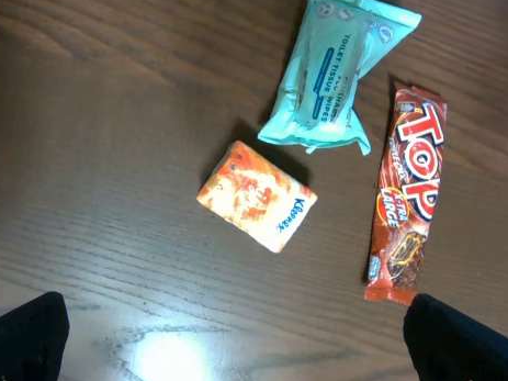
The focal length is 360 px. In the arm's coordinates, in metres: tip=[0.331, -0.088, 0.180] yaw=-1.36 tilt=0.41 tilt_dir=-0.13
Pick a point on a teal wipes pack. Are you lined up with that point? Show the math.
Teal wipes pack: pixel (354, 27)
Going straight down, the gripper lands at: (198, 213)
Error right in the image ≈ 0.103 m
Error up in the image ≈ 0.134 m
Image right, in the arm's axes = (cos(yaw), sin(yaw)) = (cos(-1.36), sin(-1.36)) = (0.209, -0.978)
Image up, in the arm's axes = (-sin(yaw), cos(yaw)) = (0.978, 0.209)
Move = error right × image right + error up × image up = 0.103 × (0.209, -0.978) + 0.134 × (0.978, 0.209) = (0.153, -0.073) m
Goal = tip + move = (0.331, -0.088) + (0.153, -0.073) = (0.484, -0.161) m
Length of the move = √(0.153² + (-0.073)²) = 0.170 m
Lined up (within 0.02 m)? 0.170 ≥ 0.02, so no
